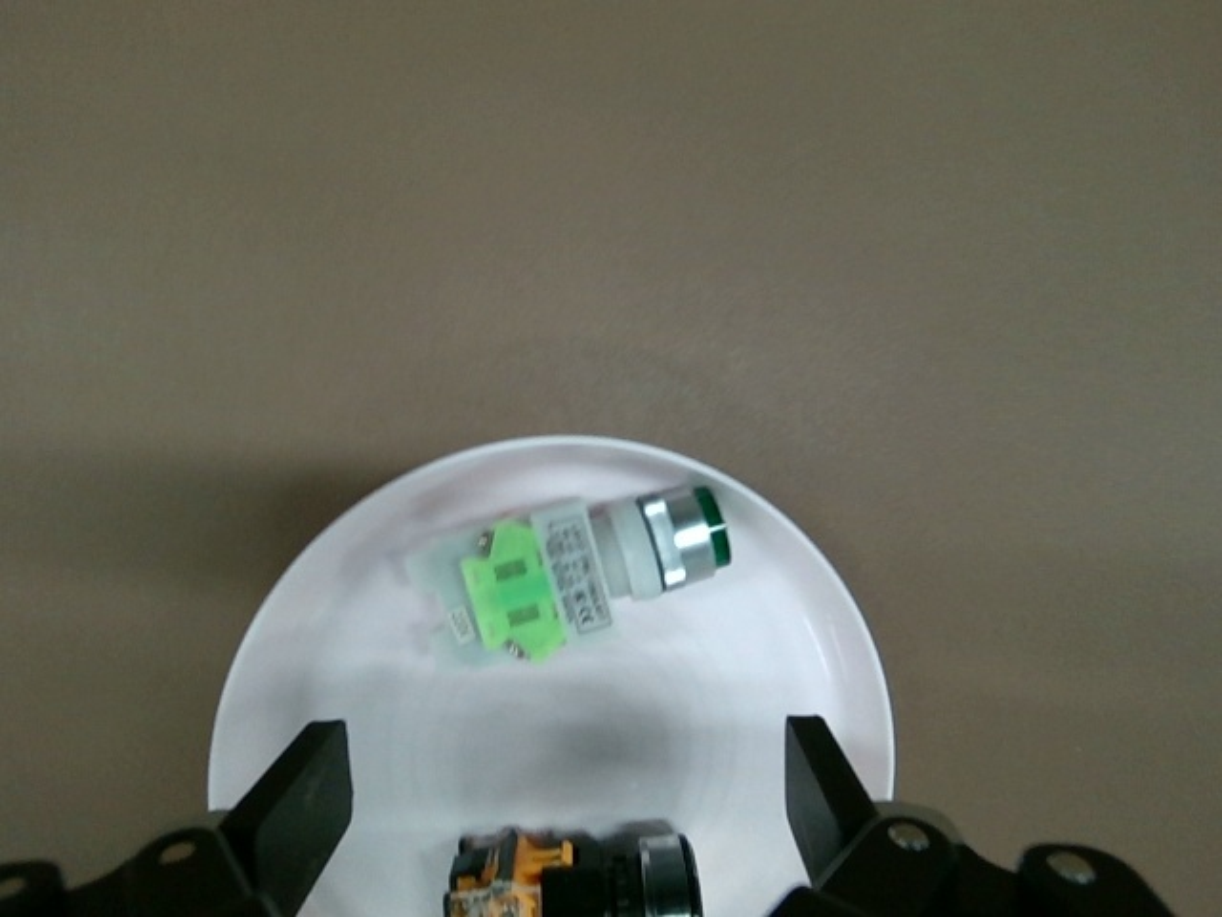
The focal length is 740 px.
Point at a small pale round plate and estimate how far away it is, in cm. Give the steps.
Pixel: (646, 725)
Edge pixels: (230, 677), (883, 677)
Apparent size = 883 - 230 = 653 px
True size ≈ 17.8 cm
Depth = focal length * true size / apparent size = 740 * 17.8 / 653 = 20.2 cm
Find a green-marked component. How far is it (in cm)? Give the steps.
Pixel: (510, 597)
Edge pixels: (491, 529), (531, 660)
Apparent size = sqrt((531 - 491)^2 + (660 - 529)^2) = 137 px
True size ≈ 3.5 cm
Depth = focal length * true size / apparent size = 740 * 3.5 / 137 = 18.9 cm
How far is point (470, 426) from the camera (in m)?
0.212
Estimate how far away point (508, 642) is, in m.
0.189
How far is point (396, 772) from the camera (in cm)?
21.0
